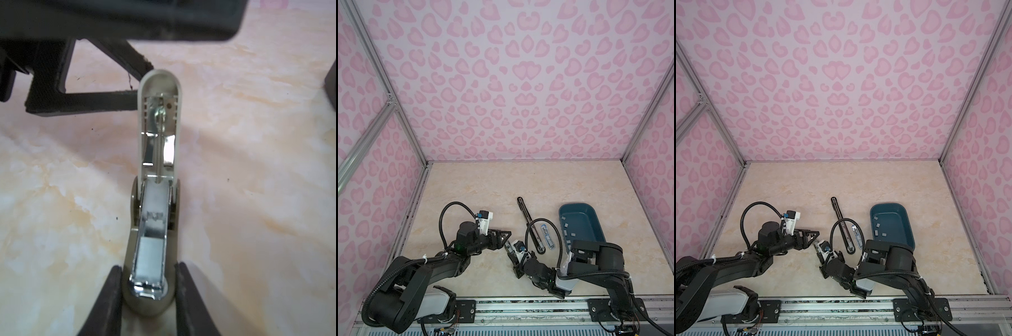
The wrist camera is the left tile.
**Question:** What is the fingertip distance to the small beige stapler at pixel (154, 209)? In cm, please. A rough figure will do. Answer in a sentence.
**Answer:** The gap from the gripper tips to the small beige stapler at pixel (154, 209) is around 3 centimeters.

